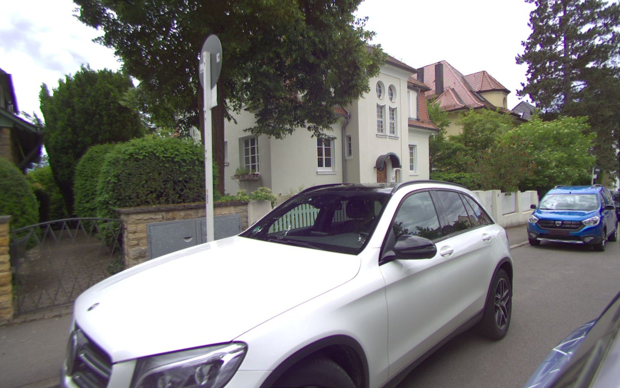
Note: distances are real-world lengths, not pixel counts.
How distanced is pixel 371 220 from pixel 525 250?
669 cm

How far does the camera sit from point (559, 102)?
30.7 metres

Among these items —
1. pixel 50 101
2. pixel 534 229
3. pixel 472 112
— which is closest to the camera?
pixel 534 229

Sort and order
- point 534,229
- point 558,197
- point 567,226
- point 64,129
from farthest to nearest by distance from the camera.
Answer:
1. point 64,129
2. point 558,197
3. point 534,229
4. point 567,226

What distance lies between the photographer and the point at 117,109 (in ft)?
42.0

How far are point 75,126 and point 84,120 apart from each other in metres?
0.41

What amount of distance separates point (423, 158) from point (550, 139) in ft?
22.1

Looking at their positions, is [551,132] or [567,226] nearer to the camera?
[567,226]

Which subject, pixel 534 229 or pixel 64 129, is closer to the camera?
pixel 534 229

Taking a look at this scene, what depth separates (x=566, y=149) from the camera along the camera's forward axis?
18238mm

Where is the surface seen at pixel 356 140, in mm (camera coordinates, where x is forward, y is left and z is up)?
(15521, -2467, 2315)

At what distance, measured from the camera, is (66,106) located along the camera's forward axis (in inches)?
501

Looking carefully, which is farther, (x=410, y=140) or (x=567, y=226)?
(x=410, y=140)

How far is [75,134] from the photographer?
41.5ft

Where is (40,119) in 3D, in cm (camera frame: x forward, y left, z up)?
(1466, 1212, 313)

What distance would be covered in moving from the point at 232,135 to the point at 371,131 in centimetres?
688

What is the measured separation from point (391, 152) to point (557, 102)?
2120cm

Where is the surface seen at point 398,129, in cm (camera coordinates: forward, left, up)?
(1754, -507, 321)

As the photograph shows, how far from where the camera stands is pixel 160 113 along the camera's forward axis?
466 inches

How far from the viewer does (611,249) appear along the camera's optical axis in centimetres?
864

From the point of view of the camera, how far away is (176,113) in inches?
474

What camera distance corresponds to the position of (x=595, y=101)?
80.7ft

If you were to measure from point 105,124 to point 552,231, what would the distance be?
15573mm
